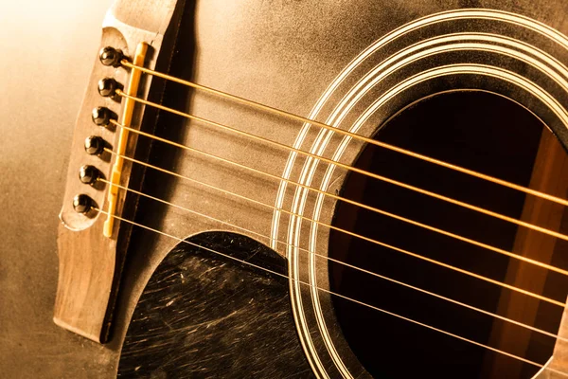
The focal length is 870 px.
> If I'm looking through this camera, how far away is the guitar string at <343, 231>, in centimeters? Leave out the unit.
32.5
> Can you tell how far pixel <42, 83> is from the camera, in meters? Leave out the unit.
0.392
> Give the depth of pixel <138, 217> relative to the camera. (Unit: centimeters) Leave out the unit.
37.3
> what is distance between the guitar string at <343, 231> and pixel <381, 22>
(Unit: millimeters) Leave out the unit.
81
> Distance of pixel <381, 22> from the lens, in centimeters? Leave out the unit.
33.2
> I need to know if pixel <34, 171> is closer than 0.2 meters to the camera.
No
